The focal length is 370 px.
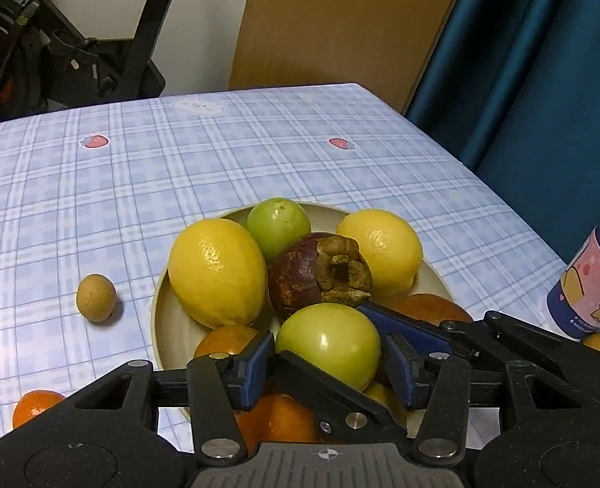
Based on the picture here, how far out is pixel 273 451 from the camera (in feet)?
0.200

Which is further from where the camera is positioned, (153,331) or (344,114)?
(344,114)

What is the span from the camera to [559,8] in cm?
33.2

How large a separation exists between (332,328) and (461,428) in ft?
0.236

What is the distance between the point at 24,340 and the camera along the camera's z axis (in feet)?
0.508

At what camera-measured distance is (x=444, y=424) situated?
0.065 m

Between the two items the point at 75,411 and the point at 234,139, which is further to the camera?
the point at 234,139

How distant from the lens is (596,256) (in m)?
0.200

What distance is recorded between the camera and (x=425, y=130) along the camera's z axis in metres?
0.612

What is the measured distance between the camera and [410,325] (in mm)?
147

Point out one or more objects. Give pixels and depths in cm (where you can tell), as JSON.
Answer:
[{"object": "dried brown cap", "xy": [338, 249], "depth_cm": 16.2}, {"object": "glossy green round fruit", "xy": [330, 348], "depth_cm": 12.8}, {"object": "loose orange", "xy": [35, 405]}, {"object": "round beige plate", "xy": [162, 319], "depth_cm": 17.5}, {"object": "small tan ball-shaped fruit", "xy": [96, 297], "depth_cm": 17.4}, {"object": "blue checked counter", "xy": [187, 155], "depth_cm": 29.3}]

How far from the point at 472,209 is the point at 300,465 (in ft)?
1.120

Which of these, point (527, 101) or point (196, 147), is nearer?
point (196, 147)

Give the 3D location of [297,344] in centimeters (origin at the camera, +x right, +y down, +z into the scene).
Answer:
(-0.1, 3.6, 13.2)

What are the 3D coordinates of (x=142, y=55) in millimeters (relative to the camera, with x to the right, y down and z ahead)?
(-403, -467, 785)

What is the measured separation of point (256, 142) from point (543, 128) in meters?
0.378

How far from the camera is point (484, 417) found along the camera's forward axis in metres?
0.182

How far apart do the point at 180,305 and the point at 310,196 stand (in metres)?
0.144
